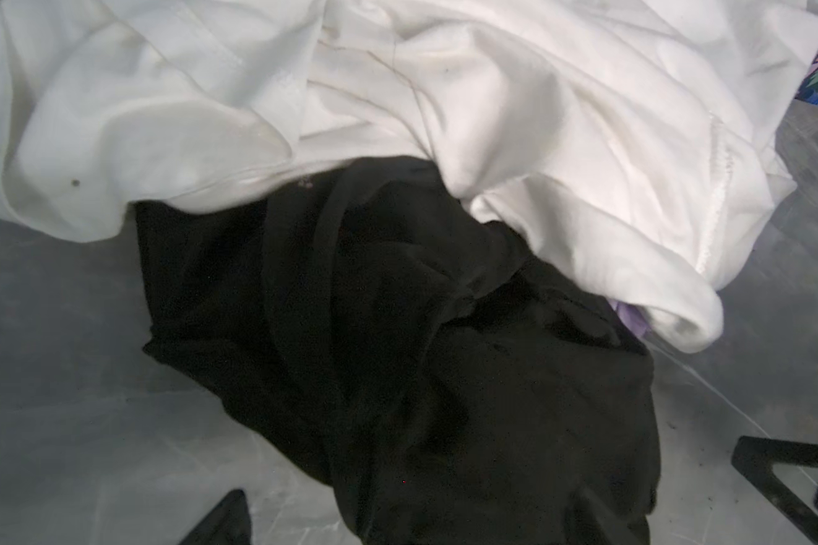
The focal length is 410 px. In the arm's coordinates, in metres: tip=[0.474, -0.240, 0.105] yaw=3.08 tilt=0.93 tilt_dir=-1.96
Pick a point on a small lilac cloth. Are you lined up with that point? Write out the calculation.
Small lilac cloth: pixel (632, 318)
Spot straight below the gripper: (357, 501)
Offset right in the picture ≈ 0.102 m
Offset up in the picture ≈ 0.059 m
Picture right, in the arm's axes = (cos(yaw), sin(yaw)) = (cos(3.08), sin(3.08)) = (-0.998, 0.062)
Picture up, in the arm's axes = (-sin(yaw), cos(yaw)) = (-0.062, -0.998)
Move = offset right · picture right + offset up · picture up = 0.102 · (-0.998, 0.062) + 0.059 · (-0.062, -0.998) = (-0.105, -0.053) m
Goal = tip + move = (0.474, -0.240) + (-0.105, -0.053) = (0.369, -0.293) m
Length of the move = √((-0.105)² + (-0.053)²) = 0.118 m
Lined up (within 0.02 m)? 0.118 ≥ 0.02, so no
